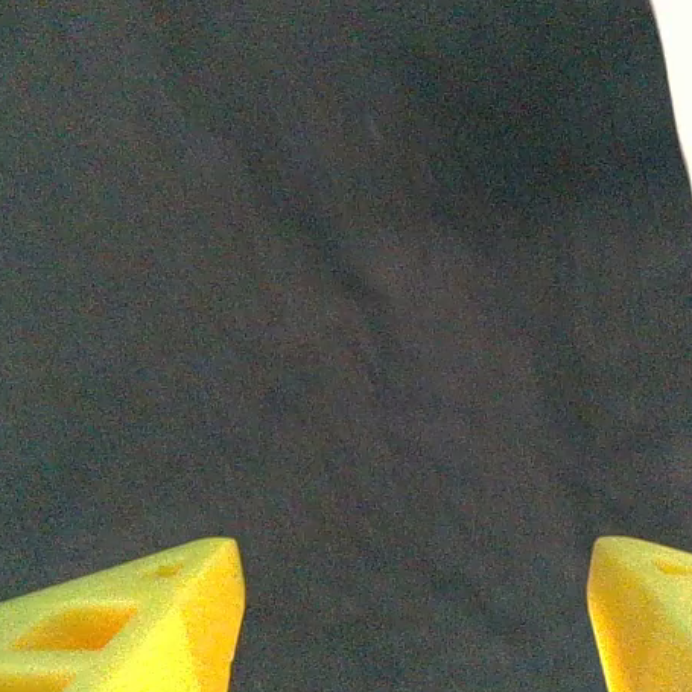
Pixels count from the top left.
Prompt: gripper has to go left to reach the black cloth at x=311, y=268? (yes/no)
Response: Yes.

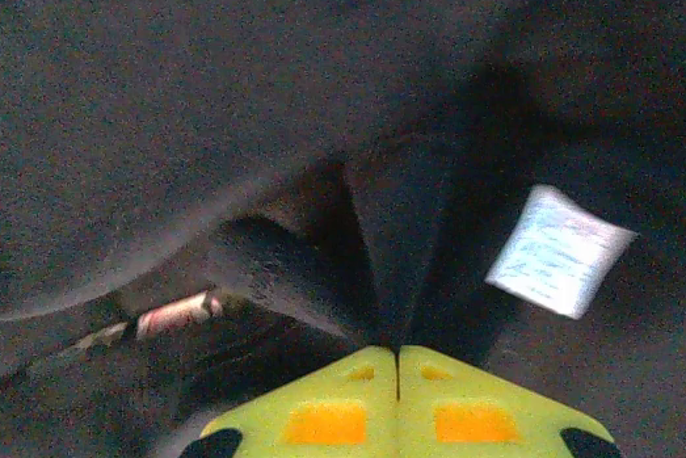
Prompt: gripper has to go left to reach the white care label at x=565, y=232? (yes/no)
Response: No.

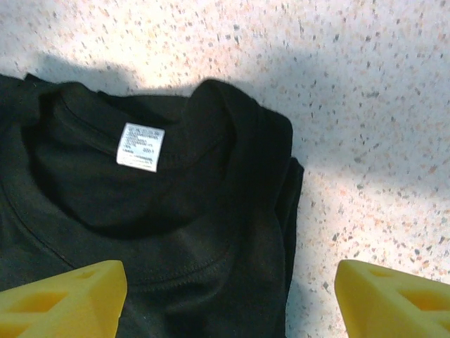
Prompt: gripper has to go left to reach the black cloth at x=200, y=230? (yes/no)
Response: Yes.

